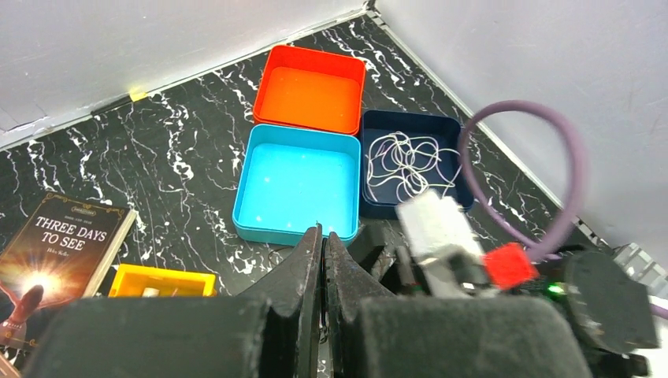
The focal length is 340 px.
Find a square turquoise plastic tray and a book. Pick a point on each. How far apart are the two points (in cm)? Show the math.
Square turquoise plastic tray: at (298, 190), depth ≈ 57.9 cm
Book: at (59, 253), depth ≈ 48.0 cm
Gap across the image ≈ 34.5 cm
Depth gap = 57.9 − 48.0 = 9.9 cm
Total distance = √(gap across the image² + depth gap²) = √(34.5² + 9.9²) = 35.9 cm
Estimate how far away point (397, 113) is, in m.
0.61
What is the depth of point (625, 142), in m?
0.53
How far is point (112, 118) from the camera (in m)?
0.60
